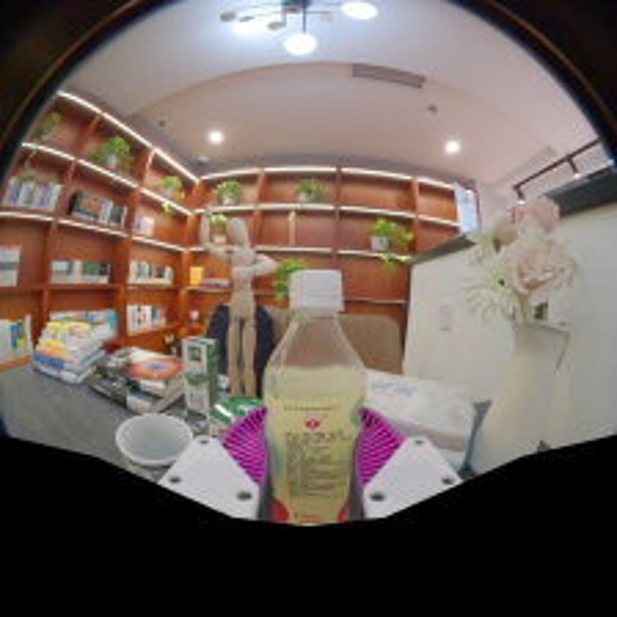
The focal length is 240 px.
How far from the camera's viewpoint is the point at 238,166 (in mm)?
2247

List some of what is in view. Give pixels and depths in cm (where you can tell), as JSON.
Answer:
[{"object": "clear plastic bottle", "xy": [315, 392]}, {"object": "white cup", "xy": [152, 444], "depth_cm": 16.7}]

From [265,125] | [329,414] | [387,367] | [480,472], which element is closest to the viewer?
[329,414]

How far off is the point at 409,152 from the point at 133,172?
2657mm

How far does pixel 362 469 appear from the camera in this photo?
0.076m

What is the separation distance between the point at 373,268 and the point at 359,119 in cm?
144.6

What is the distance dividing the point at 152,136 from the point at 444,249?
254.6 cm

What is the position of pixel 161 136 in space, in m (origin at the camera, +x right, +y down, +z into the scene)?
(-1.484, -1.703, 1.542)

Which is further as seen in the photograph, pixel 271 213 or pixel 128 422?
pixel 271 213

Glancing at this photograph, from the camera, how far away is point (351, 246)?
7.620 feet

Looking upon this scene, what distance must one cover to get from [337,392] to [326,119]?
222.1cm

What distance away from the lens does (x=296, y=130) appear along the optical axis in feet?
5.807

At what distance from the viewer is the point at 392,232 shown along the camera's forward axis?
208.2 centimetres

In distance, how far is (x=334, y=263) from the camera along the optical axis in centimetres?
226.6

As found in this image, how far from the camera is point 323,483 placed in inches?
4.13

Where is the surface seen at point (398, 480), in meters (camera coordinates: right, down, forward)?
(0.031, 0.062, 0.064)

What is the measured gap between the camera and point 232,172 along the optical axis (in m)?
2.227

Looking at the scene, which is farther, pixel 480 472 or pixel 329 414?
pixel 480 472
